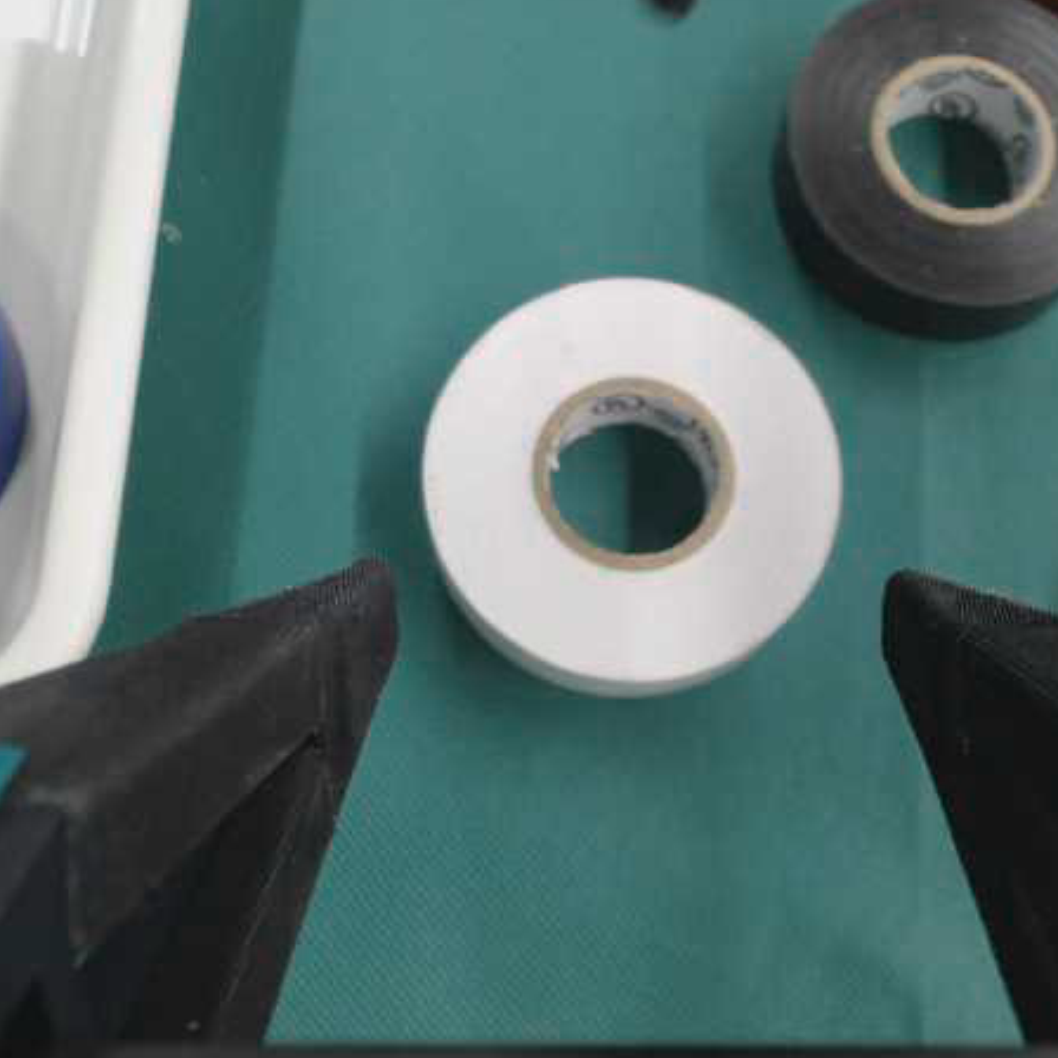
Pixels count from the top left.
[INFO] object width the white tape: 7.5 cm
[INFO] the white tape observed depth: 26.5 cm
